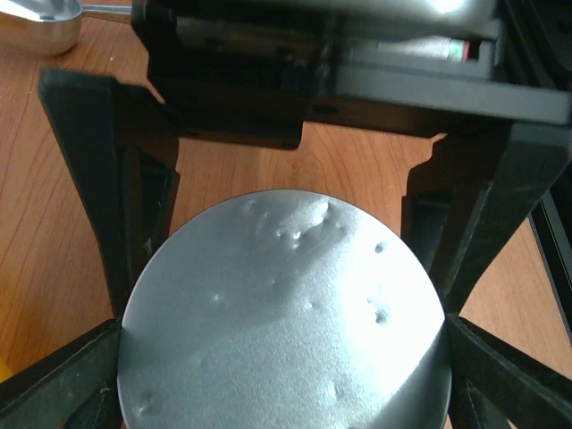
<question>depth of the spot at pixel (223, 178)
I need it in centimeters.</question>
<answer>22.2 cm.</answer>
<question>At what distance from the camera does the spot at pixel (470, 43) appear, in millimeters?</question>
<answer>95 mm.</answer>
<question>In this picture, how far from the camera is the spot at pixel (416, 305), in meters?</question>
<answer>0.091 m.</answer>
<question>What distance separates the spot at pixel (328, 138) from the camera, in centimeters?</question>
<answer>23.4 cm.</answer>
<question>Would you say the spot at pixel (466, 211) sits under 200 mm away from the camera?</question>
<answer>Yep.</answer>
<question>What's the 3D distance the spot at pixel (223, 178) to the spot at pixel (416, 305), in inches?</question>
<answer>6.2 in.</answer>
